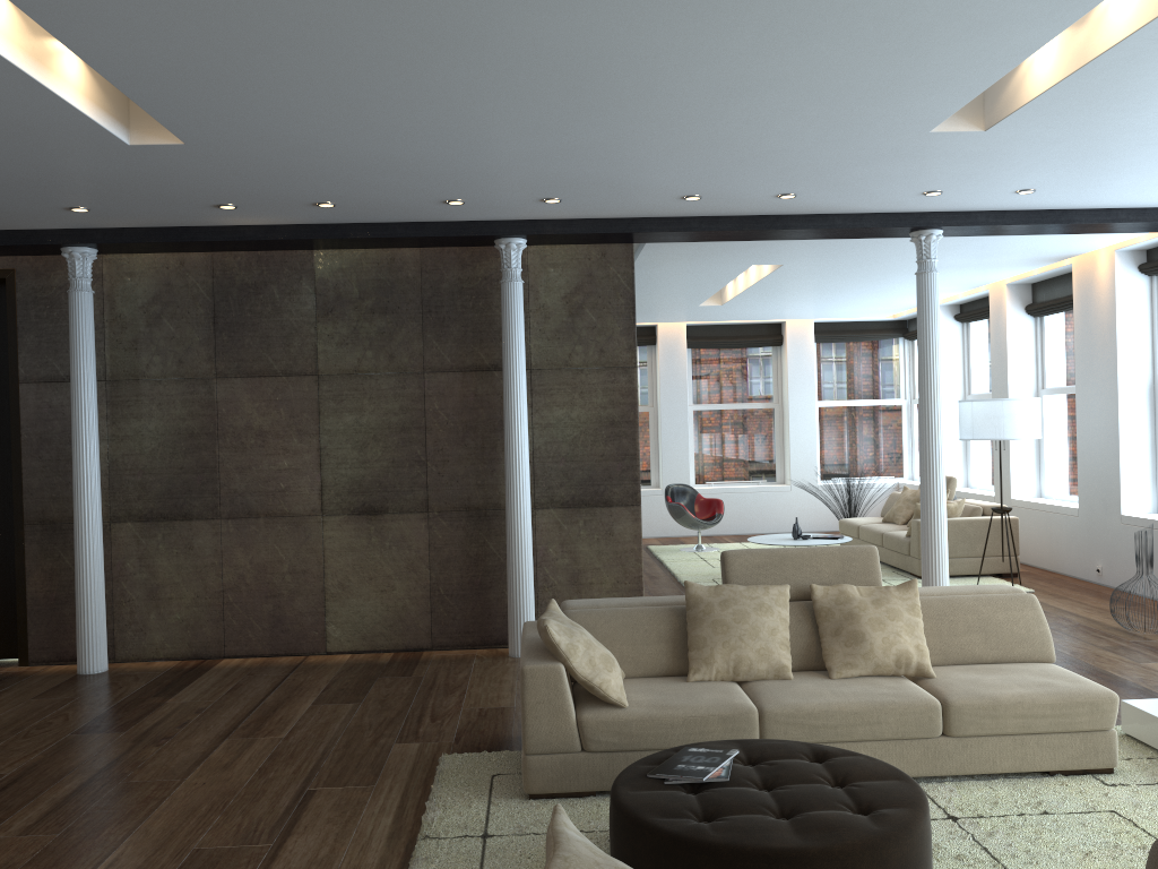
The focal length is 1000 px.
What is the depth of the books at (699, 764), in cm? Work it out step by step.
Edge pixels: (647, 773), (729, 773)
Physical size: about 28.9 cm
Size in pixels = 729 - 647 = 82 px
Distance = focal length * physical size / size in pixels = 1000 * 28.9 / 82 = 352.4 cm
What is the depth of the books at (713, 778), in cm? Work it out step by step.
Edge pixels: (665, 782), (732, 762)
Physical size: about 24.9 cm
Size in pixels = sqrt((732 - 665)^2 + (782 - 762)^2) = 70 px
Distance = focal length * physical size / size in pixels = 1000 * 24.9 / 70 = 355.7 cm
